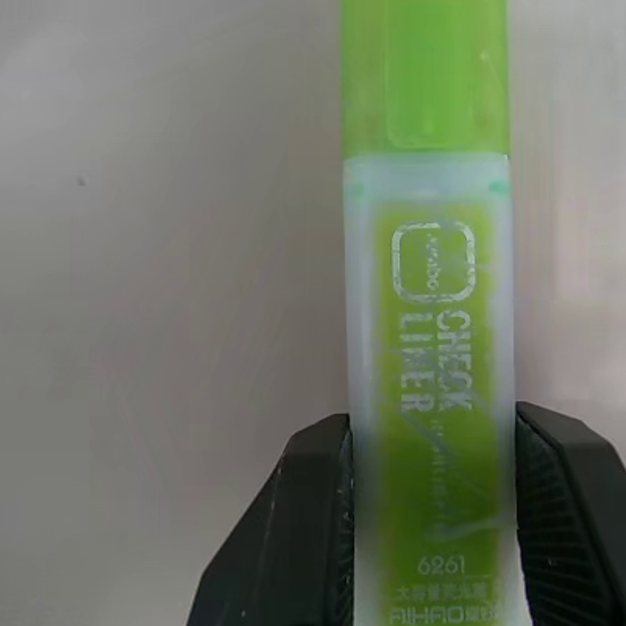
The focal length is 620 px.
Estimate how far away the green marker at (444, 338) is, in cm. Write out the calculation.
Real size: about 2.2 cm
Endpoints: (348, 341), (512, 337)
Apparent size = sqrt((512 - 348)^2 + (341 - 337)^2) = 164 px
Depth = focal length * real size / apparent size = 620 * 2.2 / 164 = 8.3 cm
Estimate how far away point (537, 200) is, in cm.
9.9
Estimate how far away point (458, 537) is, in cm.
8.4
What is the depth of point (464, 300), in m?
0.079
